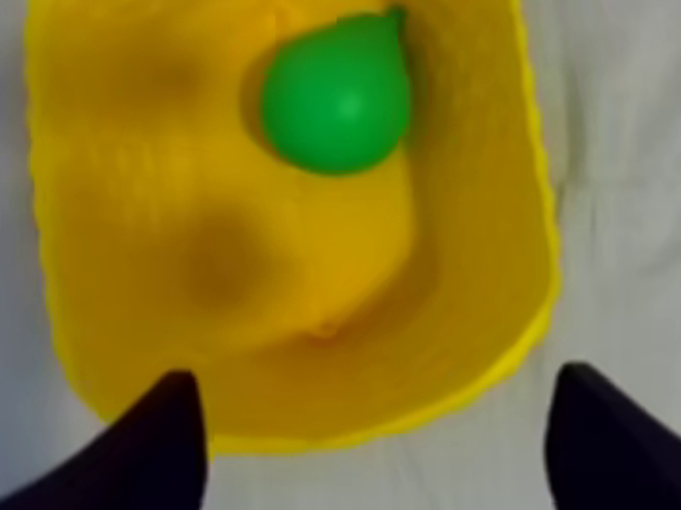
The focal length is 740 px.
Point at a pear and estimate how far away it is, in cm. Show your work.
Pixel: (337, 90)
Edges: (260, 98), (409, 86)
Size in the image = sqrt((409 - 260)^2 + (98 - 86)^2) = 149 px
Physical size ≈ 6.7 cm
Depth = focal length * physical size / size in the image = 740 * 6.7 / 149 = 33.3 cm
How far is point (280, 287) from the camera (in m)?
0.374
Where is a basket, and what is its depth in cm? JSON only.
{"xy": [490, 274], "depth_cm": 30.7}
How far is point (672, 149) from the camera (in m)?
0.376
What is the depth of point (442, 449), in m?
0.377
